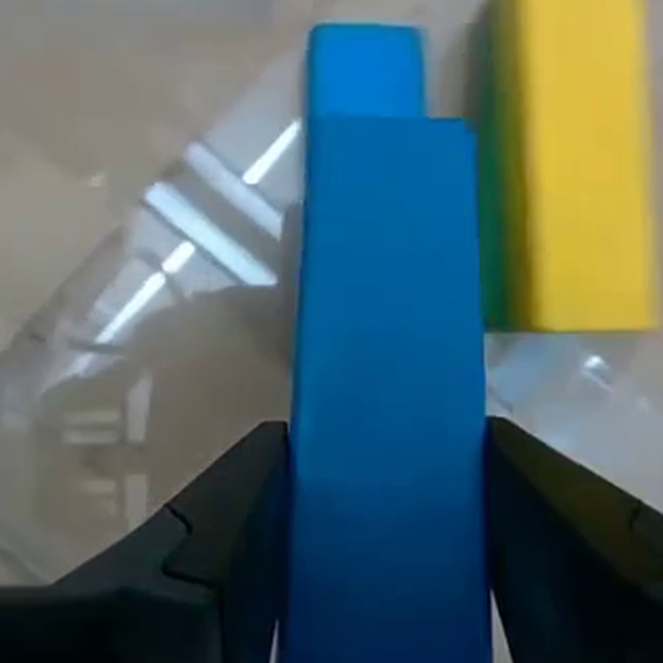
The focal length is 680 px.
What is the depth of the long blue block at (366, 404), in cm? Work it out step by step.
True size ≈ 2.7 cm
Opposite edges: (295, 403), (485, 408)
Size in pixels = √((485 - 295)² + (408 - 403)²) = 190 px
Depth = focal length × true size / size in pixels = 680 × 2.7 / 190 = 9.7 cm
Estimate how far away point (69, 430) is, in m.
0.154
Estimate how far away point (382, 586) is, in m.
0.088
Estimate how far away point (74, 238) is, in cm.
15.5
